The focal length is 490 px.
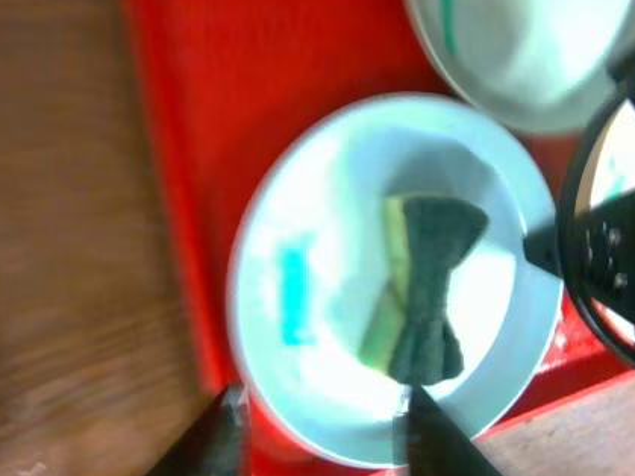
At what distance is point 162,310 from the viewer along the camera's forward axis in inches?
9.16

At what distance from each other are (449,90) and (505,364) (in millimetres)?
164

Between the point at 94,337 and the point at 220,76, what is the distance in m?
0.133

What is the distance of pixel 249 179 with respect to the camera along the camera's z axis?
9.40 inches

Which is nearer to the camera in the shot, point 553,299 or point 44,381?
point 44,381

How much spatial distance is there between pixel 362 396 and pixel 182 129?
167mm

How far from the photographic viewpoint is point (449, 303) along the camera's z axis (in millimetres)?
281

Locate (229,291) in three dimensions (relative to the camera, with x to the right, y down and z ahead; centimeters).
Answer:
(-4.2, 2.6, 23.9)

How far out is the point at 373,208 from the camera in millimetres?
260

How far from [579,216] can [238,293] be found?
0.170 metres

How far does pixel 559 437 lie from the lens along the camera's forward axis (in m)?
0.321

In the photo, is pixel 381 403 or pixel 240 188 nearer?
pixel 240 188

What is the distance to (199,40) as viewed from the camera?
8.90 inches

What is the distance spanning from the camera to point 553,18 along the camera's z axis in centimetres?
28.5

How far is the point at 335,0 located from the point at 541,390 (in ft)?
0.851

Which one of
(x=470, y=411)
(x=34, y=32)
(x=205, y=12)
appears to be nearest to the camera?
(x=34, y=32)

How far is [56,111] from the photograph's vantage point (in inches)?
8.32

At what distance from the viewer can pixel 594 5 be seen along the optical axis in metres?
0.291

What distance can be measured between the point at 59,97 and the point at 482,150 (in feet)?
0.696

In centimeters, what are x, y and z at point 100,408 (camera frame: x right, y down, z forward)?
(-10.0, 7.8, 22.8)

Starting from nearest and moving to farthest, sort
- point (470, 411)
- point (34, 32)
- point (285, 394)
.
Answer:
1. point (34, 32)
2. point (285, 394)
3. point (470, 411)

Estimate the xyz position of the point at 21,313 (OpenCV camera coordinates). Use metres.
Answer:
(-0.128, 0.032, 0.214)
